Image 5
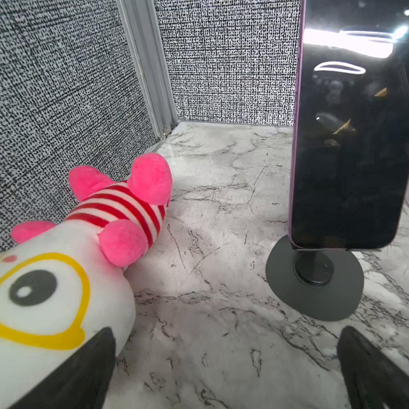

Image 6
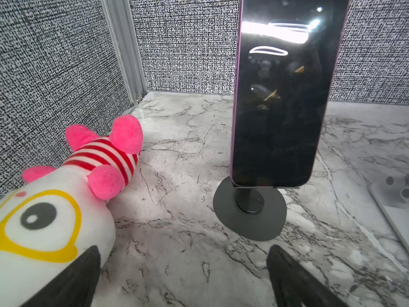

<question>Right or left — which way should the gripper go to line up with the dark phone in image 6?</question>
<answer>right</answer>
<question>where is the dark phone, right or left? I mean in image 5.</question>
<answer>right</answer>
